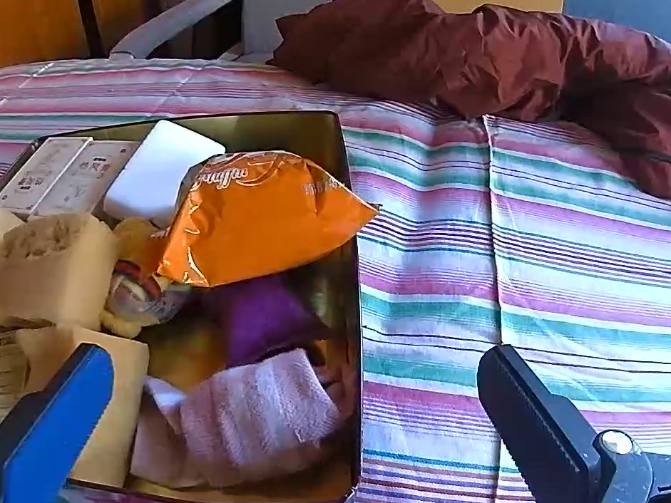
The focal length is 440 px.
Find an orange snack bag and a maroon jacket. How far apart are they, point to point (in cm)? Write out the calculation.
Orange snack bag: pixel (257, 218), depth ≈ 20.6 cm
Maroon jacket: pixel (546, 68), depth ≈ 36.0 cm
Gap in the image plane ≈ 30.1 cm
Depth gap = 36.0 - 20.6 = 15.4 cm
Straight-line distance = sqrt(gap in the image plane^2 + depth gap^2) = sqrt(30.1^2 + 15.4^2) = 33.8 cm
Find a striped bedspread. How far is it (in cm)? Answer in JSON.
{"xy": [582, 289], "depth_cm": 25.4}
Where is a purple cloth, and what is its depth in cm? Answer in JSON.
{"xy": [261, 310], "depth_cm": 21.6}
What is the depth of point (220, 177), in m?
0.208
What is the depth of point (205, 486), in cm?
17.1
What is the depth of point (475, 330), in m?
0.236
